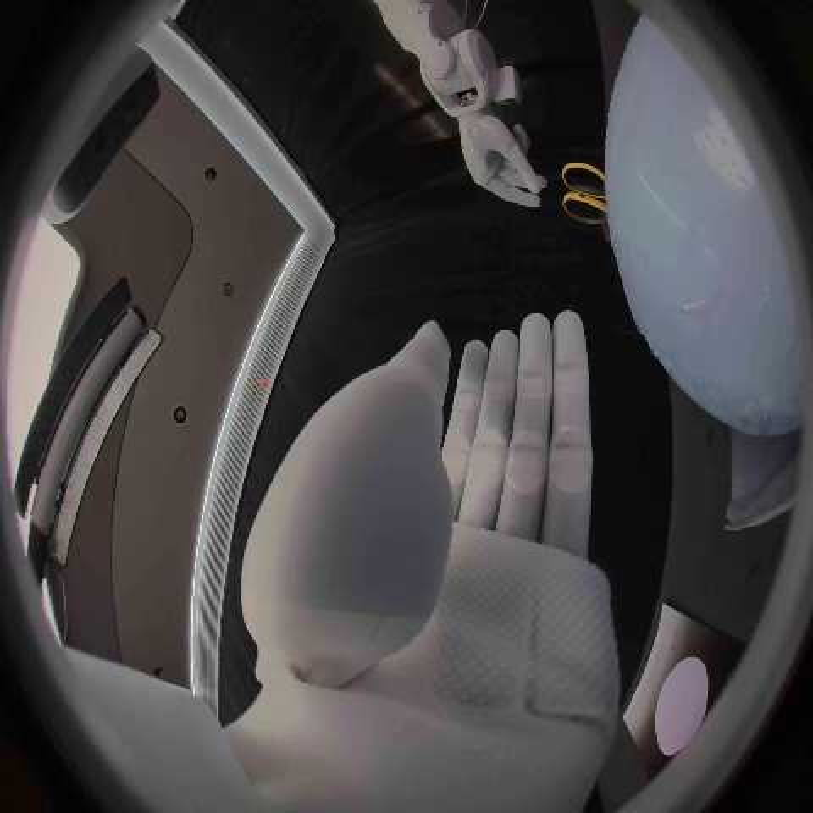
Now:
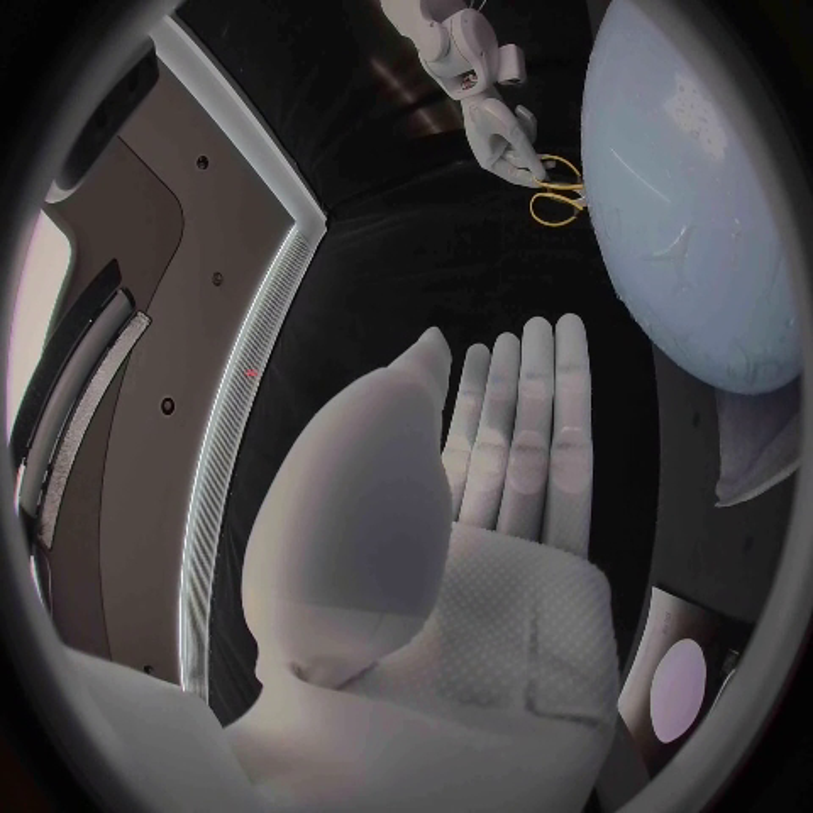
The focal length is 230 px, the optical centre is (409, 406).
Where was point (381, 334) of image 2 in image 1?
[392, 343]
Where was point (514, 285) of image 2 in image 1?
[524, 292]
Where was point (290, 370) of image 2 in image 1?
[301, 378]
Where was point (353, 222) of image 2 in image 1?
[361, 230]
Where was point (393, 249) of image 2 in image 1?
[403, 257]
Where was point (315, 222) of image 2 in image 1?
[324, 230]
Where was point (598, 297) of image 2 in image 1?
[609, 303]
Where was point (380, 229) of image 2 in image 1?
[389, 236]
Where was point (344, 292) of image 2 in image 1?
[354, 300]
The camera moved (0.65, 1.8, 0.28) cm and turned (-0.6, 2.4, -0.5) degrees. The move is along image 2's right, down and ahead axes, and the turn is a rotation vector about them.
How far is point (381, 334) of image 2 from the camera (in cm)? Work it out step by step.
Same point in image 1: (392, 343)
Lens distortion: too large to triangulate
Depth ≈ 88.6 cm
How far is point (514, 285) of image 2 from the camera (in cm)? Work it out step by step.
Same point in image 1: (524, 292)
Lens distortion: too large to triangulate
Depth ≈ 70.1 cm
